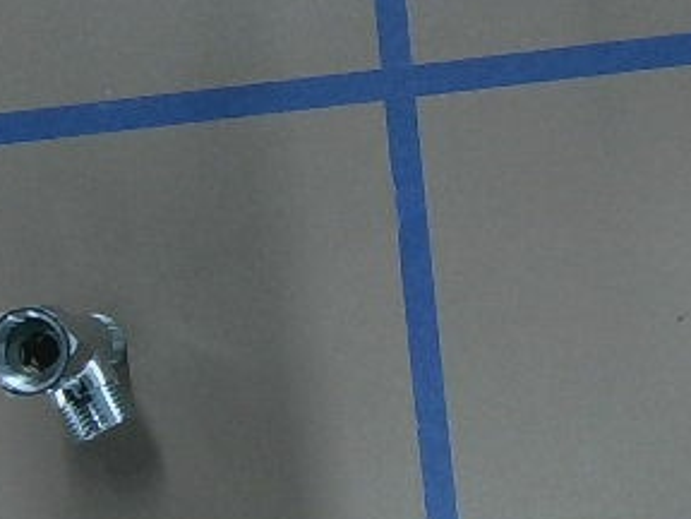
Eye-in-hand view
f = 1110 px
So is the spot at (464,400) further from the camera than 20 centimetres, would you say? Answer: yes
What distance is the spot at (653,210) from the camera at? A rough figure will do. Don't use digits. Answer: thirty-five centimetres
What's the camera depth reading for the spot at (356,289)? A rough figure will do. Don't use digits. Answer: thirty-six centimetres
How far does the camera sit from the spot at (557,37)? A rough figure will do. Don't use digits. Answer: thirty-five centimetres
